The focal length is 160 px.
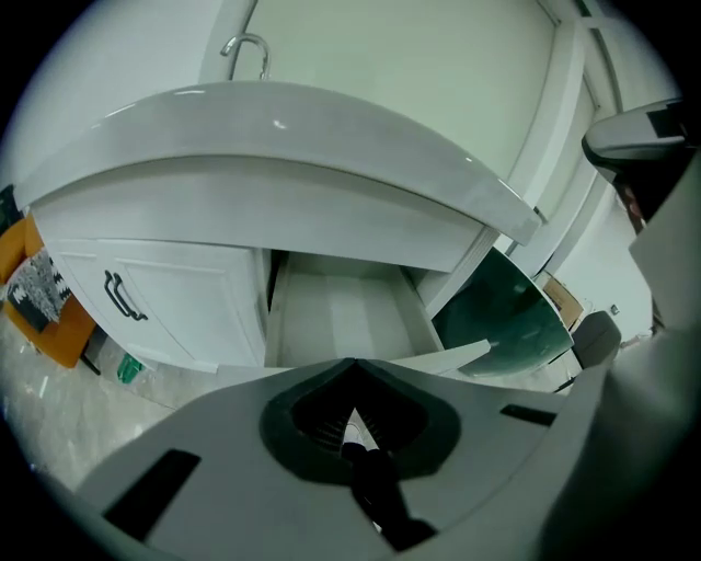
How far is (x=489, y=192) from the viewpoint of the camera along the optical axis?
12.8 centimetres

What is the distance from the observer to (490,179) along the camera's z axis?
0.12 metres

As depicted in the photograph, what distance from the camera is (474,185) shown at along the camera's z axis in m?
0.12

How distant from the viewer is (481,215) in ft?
0.49

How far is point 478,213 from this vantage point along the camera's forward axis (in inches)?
5.84

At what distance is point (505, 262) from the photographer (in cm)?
38.9

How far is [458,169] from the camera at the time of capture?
113 mm

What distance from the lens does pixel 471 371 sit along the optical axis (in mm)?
699

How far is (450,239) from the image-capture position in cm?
19.4
